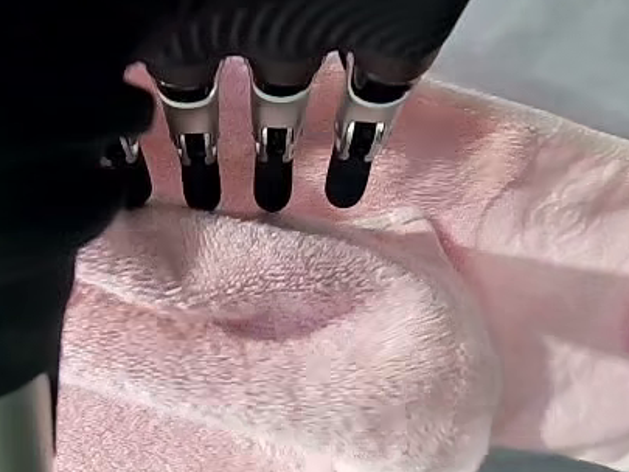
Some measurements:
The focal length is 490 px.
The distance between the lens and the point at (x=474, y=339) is 172 millimeters.
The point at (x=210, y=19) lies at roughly 75 millimeters from the camera.
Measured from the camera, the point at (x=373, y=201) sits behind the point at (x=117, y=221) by 87 millimeters.
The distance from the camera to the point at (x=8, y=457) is 62 millimeters.
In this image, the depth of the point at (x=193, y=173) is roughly 145 millimeters.
